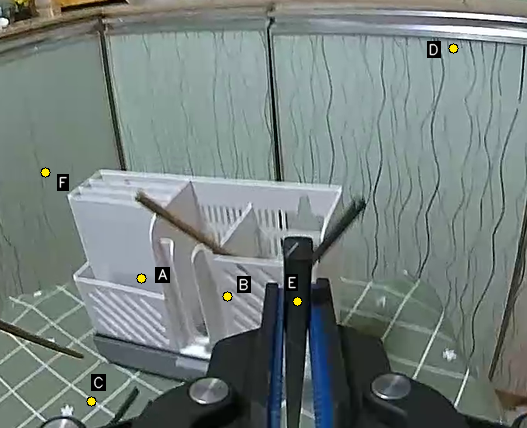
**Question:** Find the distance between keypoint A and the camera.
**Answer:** About 41.9 centimetres.

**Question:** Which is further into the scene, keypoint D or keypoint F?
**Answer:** The more distant is keypoint F.

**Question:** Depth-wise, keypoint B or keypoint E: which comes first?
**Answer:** Should be keypoint E.

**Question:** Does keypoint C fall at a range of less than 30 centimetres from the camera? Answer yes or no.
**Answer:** no

